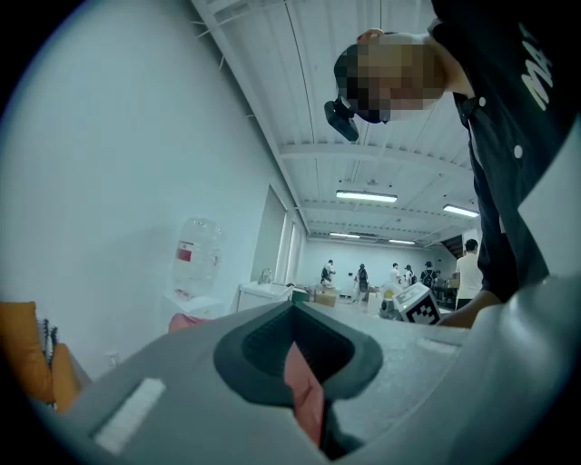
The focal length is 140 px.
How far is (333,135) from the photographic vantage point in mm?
1581

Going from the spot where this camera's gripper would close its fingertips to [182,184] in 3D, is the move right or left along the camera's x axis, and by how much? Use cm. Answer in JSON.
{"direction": "left", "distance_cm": 74.3}

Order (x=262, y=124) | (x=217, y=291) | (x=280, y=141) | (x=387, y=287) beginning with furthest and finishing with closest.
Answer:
(x=387, y=287), (x=280, y=141), (x=262, y=124), (x=217, y=291)

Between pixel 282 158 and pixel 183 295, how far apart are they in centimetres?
204.4

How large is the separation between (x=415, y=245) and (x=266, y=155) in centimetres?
621.1

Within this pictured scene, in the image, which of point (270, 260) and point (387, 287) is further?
point (387, 287)

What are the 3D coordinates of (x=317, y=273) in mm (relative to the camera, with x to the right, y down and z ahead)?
(955, 1484, 4906)

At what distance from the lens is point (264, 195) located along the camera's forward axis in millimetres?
1963

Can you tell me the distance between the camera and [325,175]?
247.2 centimetres

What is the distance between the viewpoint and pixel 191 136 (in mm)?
726

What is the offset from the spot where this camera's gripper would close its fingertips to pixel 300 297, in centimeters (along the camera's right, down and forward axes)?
(15.6, 116.6, 236.7)

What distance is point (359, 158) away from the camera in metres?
1.63

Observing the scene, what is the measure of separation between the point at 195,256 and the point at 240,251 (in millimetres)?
853

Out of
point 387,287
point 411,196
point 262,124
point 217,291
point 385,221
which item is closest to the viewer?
point 217,291

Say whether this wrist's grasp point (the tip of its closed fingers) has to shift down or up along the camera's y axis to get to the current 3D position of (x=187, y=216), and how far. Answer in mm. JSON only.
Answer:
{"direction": "up", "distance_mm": 174}

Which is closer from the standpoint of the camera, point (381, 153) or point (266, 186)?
point (381, 153)

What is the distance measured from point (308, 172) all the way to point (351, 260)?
377.9 centimetres

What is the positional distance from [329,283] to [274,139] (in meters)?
3.97

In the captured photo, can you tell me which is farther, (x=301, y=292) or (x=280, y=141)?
(x=301, y=292)

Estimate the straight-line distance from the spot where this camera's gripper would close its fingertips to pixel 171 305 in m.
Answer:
0.85

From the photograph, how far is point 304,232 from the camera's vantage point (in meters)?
4.89

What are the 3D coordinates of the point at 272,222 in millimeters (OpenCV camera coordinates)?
(-362, -210, 2637)

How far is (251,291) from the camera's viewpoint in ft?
4.78

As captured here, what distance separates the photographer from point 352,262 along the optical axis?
15.912 feet

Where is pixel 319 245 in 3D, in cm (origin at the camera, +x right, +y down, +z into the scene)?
(104.1, 45.1, 508.4)

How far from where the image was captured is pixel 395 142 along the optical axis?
1.38 meters

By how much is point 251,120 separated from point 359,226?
4.43 m
